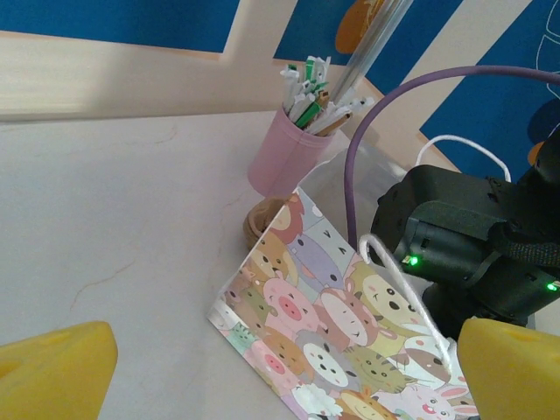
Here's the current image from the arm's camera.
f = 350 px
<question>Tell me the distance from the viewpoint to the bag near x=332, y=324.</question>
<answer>28.5 centimetres.</answer>
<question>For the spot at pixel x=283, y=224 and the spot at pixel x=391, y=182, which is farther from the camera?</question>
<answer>The spot at pixel x=391, y=182.</answer>
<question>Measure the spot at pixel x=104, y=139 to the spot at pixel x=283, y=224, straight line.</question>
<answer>43.4 centimetres.</answer>
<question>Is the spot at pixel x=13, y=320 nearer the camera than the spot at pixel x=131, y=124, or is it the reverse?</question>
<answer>The spot at pixel x=13, y=320.</answer>
